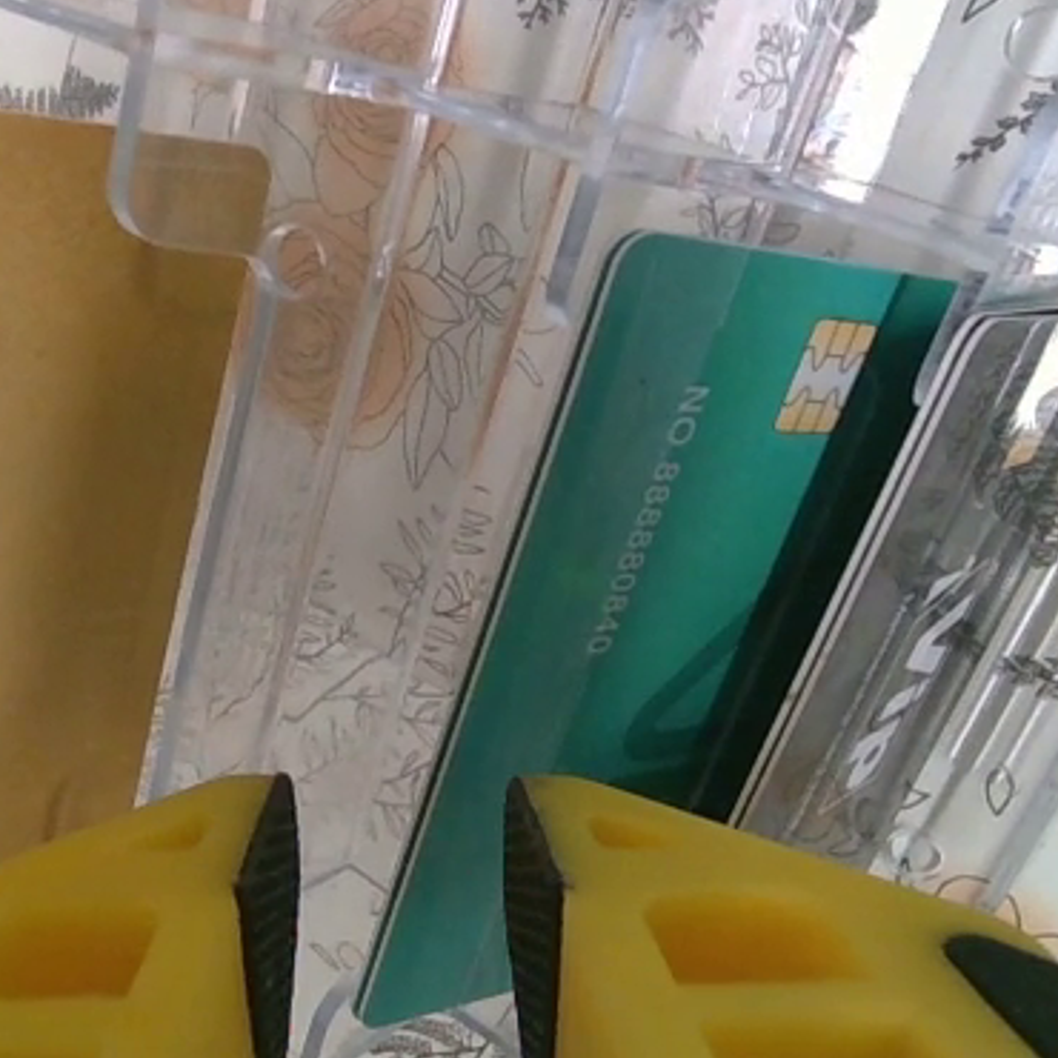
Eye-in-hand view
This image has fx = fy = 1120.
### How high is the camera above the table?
0.152 m

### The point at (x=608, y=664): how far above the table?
0.058 m

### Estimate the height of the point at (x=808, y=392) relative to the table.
0.049 m

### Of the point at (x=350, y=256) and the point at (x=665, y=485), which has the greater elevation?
the point at (x=665, y=485)

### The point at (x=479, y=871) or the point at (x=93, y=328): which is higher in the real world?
the point at (x=93, y=328)

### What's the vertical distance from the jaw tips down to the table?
0.081 m

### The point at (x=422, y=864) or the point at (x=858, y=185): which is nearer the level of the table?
the point at (x=858, y=185)

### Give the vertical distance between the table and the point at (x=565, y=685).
0.061 m

